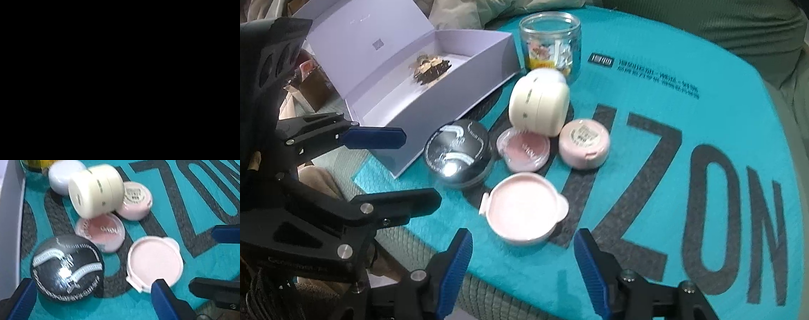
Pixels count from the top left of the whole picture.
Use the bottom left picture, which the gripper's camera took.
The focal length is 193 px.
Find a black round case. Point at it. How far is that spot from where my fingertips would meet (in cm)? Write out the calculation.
Where the fingertips would meet: at (94, 278), depth ≈ 13.1 cm
Black round case: at (67, 268), depth ≈ 16.1 cm
Ahead = object depth - fingertip depth = 16.1 - 13.1 = 3.0 cm
Right of the fingertips ≈ -2.3 cm
Down from the fingertips ≈ 0.0 cm
Straight-line distance = sqrt(ahead^2 + right^2 + down^2) = sqrt(3.0^2 + (-2.3)^2 + 0.0^2) = 3.8 cm
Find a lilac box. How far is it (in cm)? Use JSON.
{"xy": [7, 190], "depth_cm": 17.9}
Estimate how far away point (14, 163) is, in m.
0.204
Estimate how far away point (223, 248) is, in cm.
21.2
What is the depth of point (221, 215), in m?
0.244
